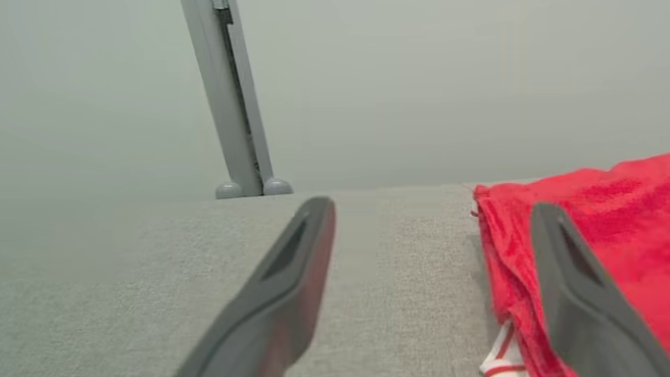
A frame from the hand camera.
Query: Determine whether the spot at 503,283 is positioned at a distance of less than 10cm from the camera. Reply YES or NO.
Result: NO
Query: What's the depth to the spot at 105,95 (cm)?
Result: 74.0cm
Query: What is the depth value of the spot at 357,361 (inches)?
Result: 10.6in
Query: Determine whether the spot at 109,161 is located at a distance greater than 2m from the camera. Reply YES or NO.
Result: NO
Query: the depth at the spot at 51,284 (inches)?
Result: 15.1in
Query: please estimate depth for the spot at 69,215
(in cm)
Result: 49.3cm
